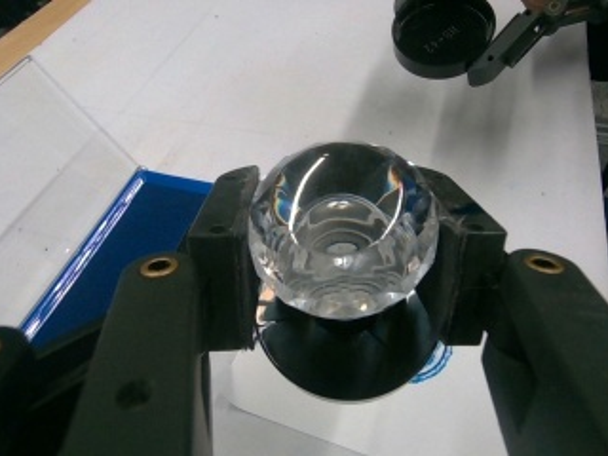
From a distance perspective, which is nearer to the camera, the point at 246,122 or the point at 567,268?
the point at 567,268

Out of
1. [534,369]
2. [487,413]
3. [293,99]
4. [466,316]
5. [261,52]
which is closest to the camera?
[534,369]

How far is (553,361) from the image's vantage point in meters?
0.06

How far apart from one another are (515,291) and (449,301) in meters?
0.02

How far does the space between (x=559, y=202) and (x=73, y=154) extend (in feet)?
1.08

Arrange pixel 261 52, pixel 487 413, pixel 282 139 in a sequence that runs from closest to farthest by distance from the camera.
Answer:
pixel 487 413, pixel 282 139, pixel 261 52

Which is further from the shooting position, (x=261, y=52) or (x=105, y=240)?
(x=261, y=52)

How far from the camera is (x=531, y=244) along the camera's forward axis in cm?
22.4

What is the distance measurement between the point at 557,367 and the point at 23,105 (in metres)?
0.25

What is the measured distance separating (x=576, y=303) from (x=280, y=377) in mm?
150

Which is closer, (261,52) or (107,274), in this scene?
(107,274)

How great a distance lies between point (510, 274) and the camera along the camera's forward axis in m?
0.08

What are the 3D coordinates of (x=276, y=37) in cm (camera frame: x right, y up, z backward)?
(-2.5, 17.5, -37.5)

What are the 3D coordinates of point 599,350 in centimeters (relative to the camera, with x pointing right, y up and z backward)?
(4.1, -1.7, -5.7)

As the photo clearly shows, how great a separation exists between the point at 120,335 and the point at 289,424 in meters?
0.14

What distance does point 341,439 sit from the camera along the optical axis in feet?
0.58

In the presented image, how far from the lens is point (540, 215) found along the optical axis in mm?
234

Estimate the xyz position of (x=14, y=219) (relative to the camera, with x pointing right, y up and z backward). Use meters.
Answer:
(-0.192, 0.006, -0.272)

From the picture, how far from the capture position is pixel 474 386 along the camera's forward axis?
183mm

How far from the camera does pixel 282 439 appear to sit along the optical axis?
7.00 inches

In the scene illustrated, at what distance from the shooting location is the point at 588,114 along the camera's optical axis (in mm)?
279

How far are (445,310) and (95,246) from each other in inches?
8.03

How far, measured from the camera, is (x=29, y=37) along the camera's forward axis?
0.46m
